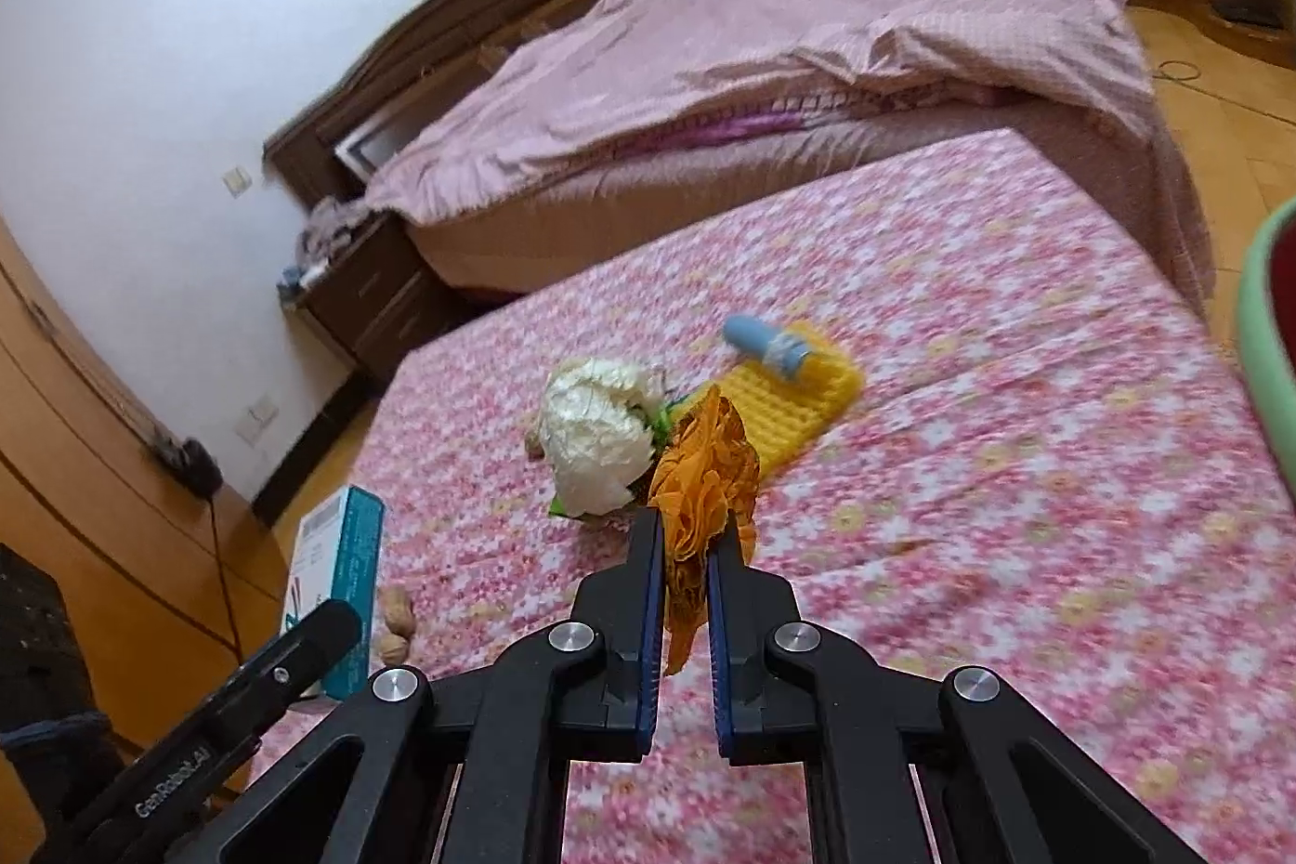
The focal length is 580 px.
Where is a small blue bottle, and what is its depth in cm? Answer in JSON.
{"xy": [768, 345], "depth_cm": 25.3}
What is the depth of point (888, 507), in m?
0.20
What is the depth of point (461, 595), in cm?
26.8
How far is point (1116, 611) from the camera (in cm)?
13.4
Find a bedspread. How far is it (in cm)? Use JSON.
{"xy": [1028, 484], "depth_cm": 17.9}
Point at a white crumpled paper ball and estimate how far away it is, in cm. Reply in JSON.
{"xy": [596, 447], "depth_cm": 21.7}
